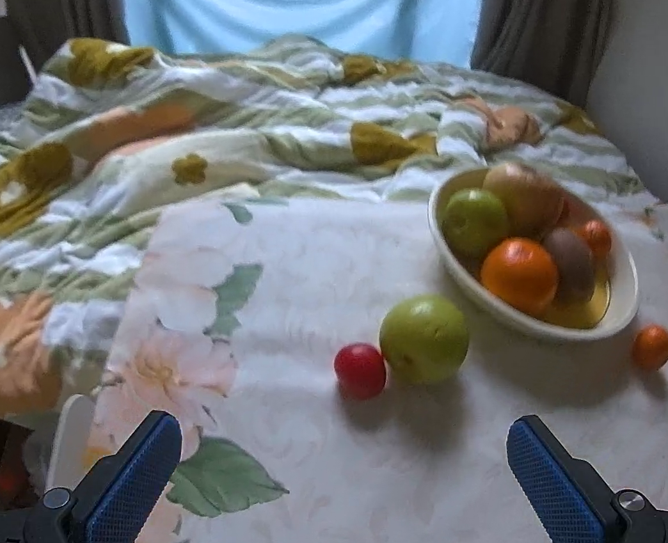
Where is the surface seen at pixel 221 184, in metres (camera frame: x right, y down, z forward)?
(-0.197, -0.154, 0.661)

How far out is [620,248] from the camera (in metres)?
0.295

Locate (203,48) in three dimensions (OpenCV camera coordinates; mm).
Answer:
(-501, -860, 1280)

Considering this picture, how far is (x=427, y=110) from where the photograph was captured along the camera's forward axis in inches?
34.05

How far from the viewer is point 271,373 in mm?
242

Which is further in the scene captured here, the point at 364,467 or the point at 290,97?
the point at 290,97

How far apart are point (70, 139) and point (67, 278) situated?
1.166 feet

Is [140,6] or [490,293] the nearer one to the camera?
[490,293]

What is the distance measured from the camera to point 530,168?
305 millimetres

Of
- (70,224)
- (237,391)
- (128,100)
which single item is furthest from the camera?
(128,100)

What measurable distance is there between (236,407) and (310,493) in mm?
69

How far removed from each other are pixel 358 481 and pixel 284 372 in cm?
8.3

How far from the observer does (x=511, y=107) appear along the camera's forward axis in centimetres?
90.1

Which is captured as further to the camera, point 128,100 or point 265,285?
point 128,100

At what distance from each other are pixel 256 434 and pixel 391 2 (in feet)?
4.890

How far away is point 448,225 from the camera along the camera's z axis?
29.2 centimetres

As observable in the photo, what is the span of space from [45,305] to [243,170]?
0.410 meters

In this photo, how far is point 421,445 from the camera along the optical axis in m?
0.212

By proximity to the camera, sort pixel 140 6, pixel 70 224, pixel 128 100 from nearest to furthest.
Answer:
pixel 70 224
pixel 128 100
pixel 140 6

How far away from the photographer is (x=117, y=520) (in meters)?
0.065

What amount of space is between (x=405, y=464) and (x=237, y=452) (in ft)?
0.323

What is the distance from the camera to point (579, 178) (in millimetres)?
758

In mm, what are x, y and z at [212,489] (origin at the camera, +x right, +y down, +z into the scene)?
(-70, 121, 190)
